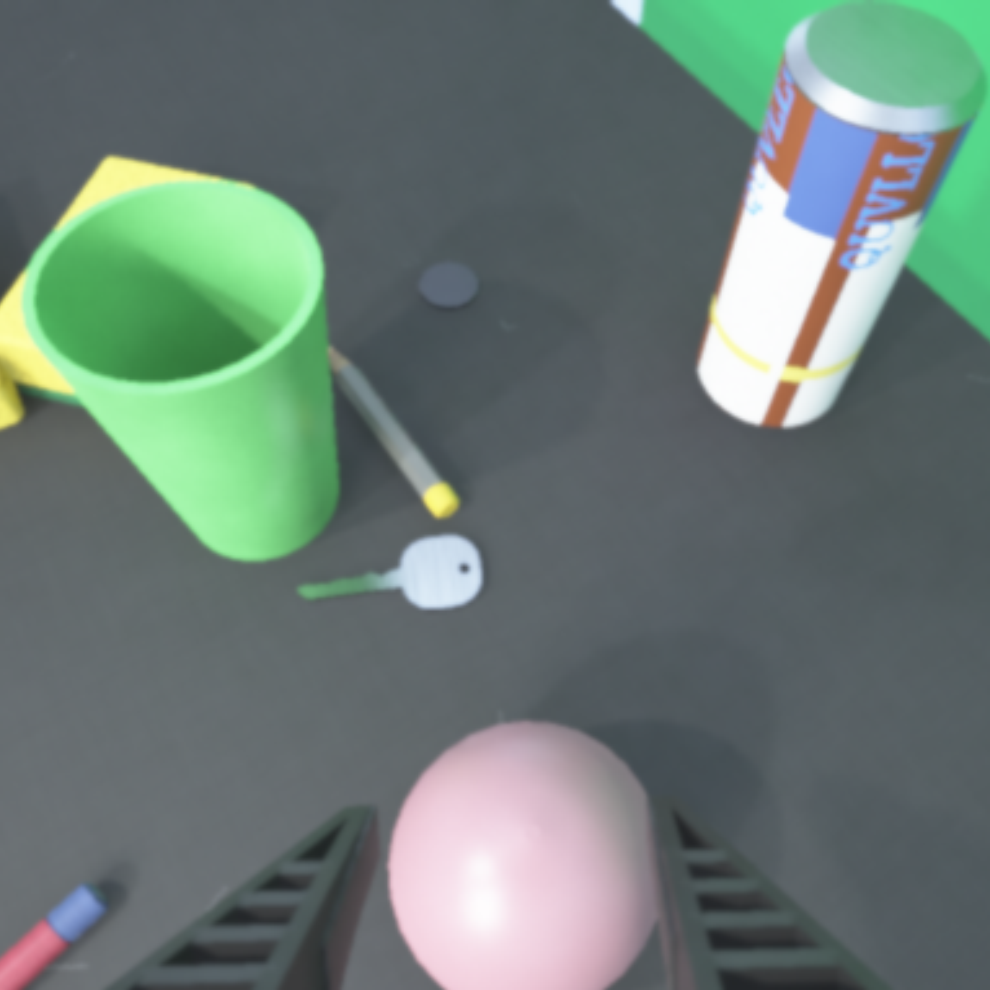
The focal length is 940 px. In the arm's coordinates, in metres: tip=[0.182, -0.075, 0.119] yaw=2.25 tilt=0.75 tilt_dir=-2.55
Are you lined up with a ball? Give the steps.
Ball: pixel (523, 864)
Going straight down, the gripper lands at: (508, 891)
Error right in the picture ≈ 0.003 m
Error up in the picture ≈ 0.005 m
Picture right, in the arm's axes = (cos(yaw), sin(yaw)) = (cos(2.25), sin(2.25)) = (-0.628, 0.778)
Picture up, in the arm's axes = (-sin(yaw), cos(yaw)) = (-0.778, -0.628)
Move = error right × picture right + error up × picture up = 0.003 × (-0.628, 0.778) + 0.005 × (-0.778, -0.628) = (-0.006, -0.001) m
Target = tip + move = (0.182, -0.075) + (-0.006, -0.001) = (0.176, -0.076) m
Distance to move = √((-0.006)² + (-0.001)²) = 0.006 m
Lined up (within 0.02 m)? 0.006 < 0.02, so yes
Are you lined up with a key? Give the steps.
Key: pixel (417, 577)
Going straight down, the gripper lands at: (508, 891)
Error right in the picture ≈ -0.030 m
Error up in the picture ≈ 0.104 m
Picture right, in the arm's axes = (cos(yaw), sin(yaw)) = (cos(2.25), sin(2.25)) = (-0.628, 0.778)
Picture up, in the arm's axes = (-sin(yaw), cos(yaw)) = (-0.778, -0.628)
Move = error right × picture right + error up × picture up = -0.030 × (-0.628, 0.778) + 0.104 × (-0.778, -0.628) = (-0.062, -0.089) m
Target = tip + move = (0.182, -0.075) + (-0.062, -0.089) = (0.120, -0.164) m
Distance to move = √((-0.062)² + (-0.089)²) = 0.108 m
Lined up (within 0.02 m)? 0.108 ≥ 0.02, so no
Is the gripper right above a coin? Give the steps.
Coin: pixel (448, 285)
Going straight down, the gripper lands at: (508, 891)
Error right in the picture ≈ -0.025 m
Error up in the picture ≈ 0.231 m
Picture right, in the arm's axes = (cos(yaw), sin(yaw)) = (cos(2.25), sin(2.25)) = (-0.628, 0.778)
Picture up, in the arm's axes = (-sin(yaw), cos(yaw)) = (-0.778, -0.628)
Move = error right × picture right + error up × picture up = -0.025 × (-0.628, 0.778) + 0.231 × (-0.778, -0.628) = (-0.164, -0.165) m
Target = tip + move = (0.182, -0.075) + (-0.164, -0.165) = (0.018, -0.240) m
Distance to move = √((-0.164)² + (-0.165)²) = 0.233 m
Lined up (within 0.02 m)? 0.233 ≥ 0.02, so no
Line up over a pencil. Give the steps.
Pencil: pixel (394, 438)
Going straight down, the gripper lands at: (508, 891)
Error right in the picture ≈ -0.039 m
Error up in the picture ≈ 0.154 m
Picture right, in the arm's axes = (cos(yaw), sin(yaw)) = (cos(2.25), sin(2.25)) = (-0.628, 0.778)
Picture up, in the arm's axes = (-sin(yaw), cos(yaw)) = (-0.778, -0.628)
Move = error right × picture right + error up × picture up = -0.039 × (-0.628, 0.778) + 0.154 × (-0.778, -0.628) = (-0.095, -0.127) m
Target = tip + move = (0.182, -0.075) + (-0.095, -0.127) = (0.087, -0.202) m
Distance to move = √((-0.095)² + (-0.127)²) = 0.159 m
Lined up to begin with (within 0.02 m)? 0.159 ≥ 0.02, so no
